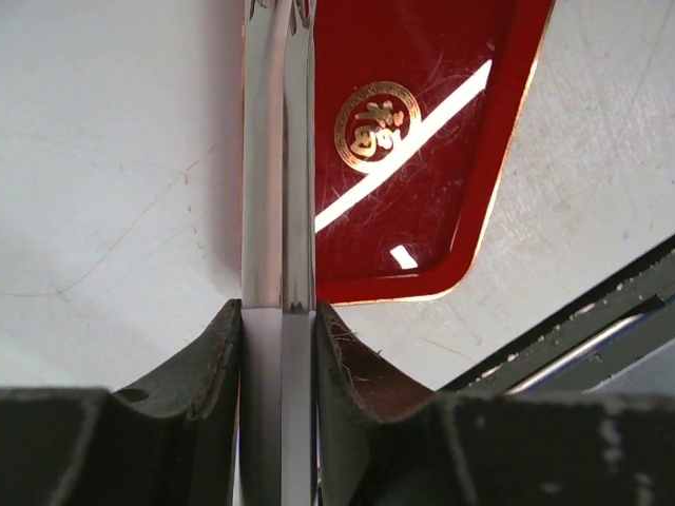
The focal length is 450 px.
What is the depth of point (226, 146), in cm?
26.6
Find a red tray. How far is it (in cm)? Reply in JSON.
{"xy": [424, 62], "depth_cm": 26.3}
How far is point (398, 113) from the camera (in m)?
0.28
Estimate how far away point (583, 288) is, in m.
0.40
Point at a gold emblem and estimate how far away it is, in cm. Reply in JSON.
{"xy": [378, 116], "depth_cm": 27.4}
